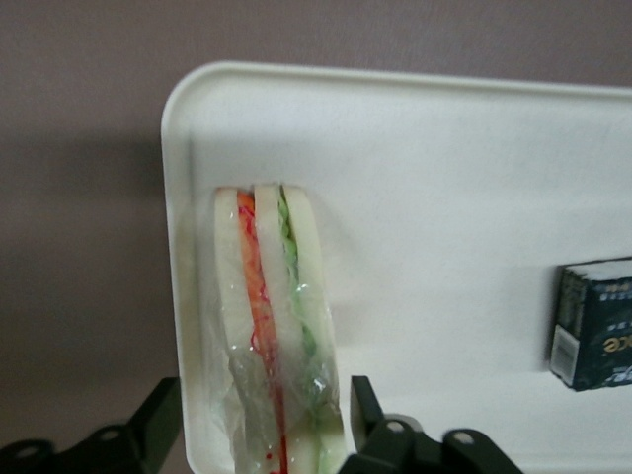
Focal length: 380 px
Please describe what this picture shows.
A wrapped sandwich with red and green fillings lies on a white tray between the black fingers of a gripper, with a small dark box partly in view at the right.
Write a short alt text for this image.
A gripper reaching around a plastic-wrapped sandwich on a pale tray.
What's the depth of the spot at <427, 226> in this frame in cm? No need to be exact. Digits only.
21
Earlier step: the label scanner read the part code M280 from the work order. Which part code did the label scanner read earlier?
M280
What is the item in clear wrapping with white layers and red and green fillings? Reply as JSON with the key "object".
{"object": "sandwich"}
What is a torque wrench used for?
It is used to tighten a bolt or nut to a set torque.
